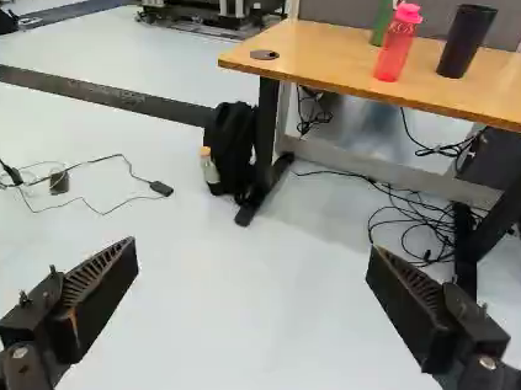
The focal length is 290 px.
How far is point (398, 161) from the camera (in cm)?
152.6
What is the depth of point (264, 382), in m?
0.849
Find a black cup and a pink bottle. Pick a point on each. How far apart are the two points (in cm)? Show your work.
Black cup: pixel (474, 20), depth ≈ 71.0 cm
Pink bottle: pixel (392, 59), depth ≈ 74.1 cm
Difference in the image plane ≈ 21.2 cm
Depth difference = 74.1 - 71.0 = 3.1 cm
Distance = √(difference in the image plane² + depth difference²) = √(21.2² + 3.1²) = 21.4 cm
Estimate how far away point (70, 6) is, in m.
4.350
